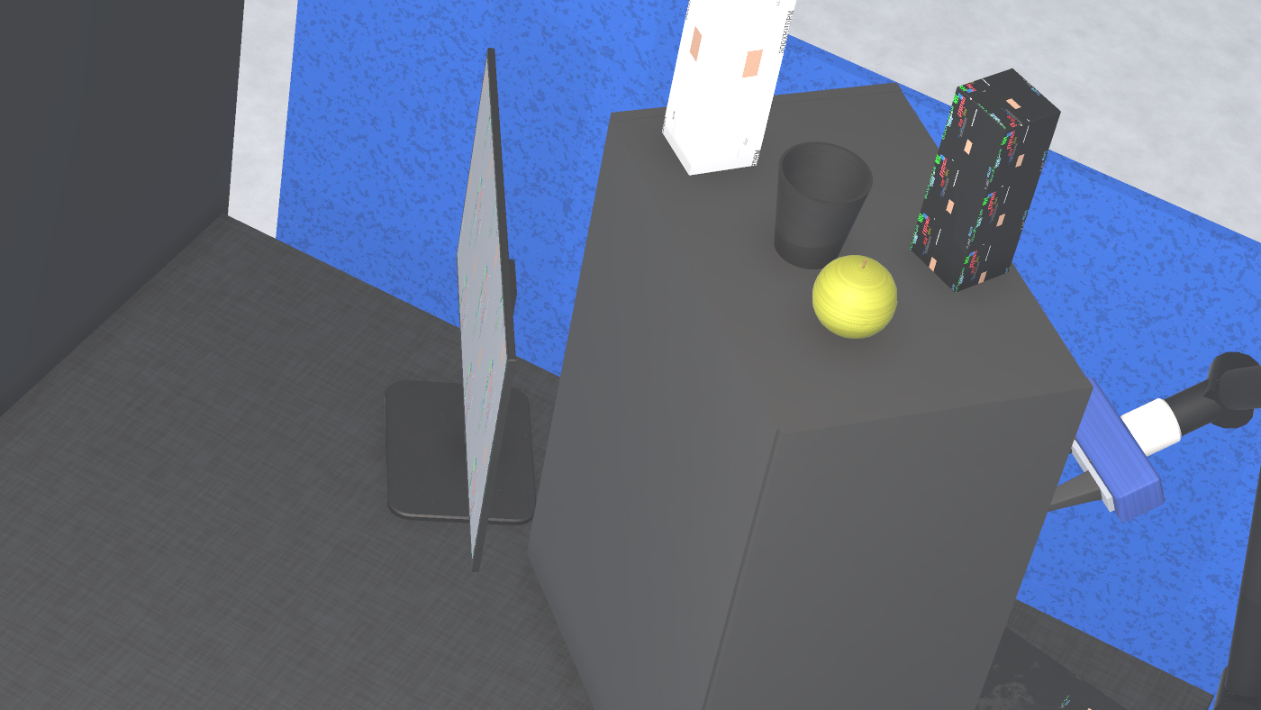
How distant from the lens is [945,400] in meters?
2.550

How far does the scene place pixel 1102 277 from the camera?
10.388ft

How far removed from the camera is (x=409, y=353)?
11.167 feet

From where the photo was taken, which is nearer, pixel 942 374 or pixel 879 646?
pixel 942 374

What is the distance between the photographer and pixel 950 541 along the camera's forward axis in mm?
2685

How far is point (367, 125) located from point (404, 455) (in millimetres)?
514

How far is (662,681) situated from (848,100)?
609 millimetres

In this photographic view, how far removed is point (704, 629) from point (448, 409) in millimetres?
709

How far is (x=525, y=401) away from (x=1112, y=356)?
0.685 meters

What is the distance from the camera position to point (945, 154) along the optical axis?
260.9cm

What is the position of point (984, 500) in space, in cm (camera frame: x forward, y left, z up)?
(265.7, -33.1, -13.6)

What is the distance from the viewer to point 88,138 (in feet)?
10.250

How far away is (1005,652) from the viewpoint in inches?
125.92

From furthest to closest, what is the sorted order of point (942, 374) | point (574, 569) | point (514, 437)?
point (514, 437) → point (574, 569) → point (942, 374)

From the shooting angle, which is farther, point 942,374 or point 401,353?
point 401,353

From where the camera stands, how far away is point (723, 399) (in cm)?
259.3

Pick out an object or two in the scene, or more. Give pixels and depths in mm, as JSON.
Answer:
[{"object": "monitor", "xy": [471, 413], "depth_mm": 3146}, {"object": "cup", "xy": [818, 202], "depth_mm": 2582}]

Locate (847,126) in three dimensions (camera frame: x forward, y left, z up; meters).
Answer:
(2.821, -0.214, 0.226)
